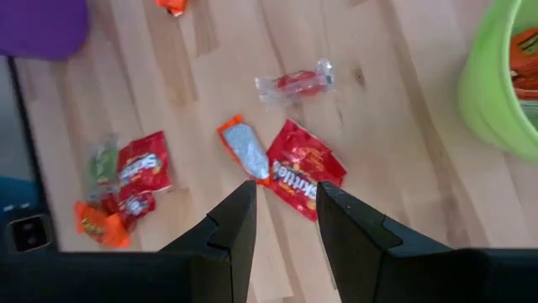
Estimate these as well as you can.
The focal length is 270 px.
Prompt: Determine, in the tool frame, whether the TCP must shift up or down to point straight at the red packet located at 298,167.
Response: Move down.

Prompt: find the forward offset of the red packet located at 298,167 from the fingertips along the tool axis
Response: 0.158 meters in the pointing direction.

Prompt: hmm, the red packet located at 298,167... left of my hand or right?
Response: Easy: right.

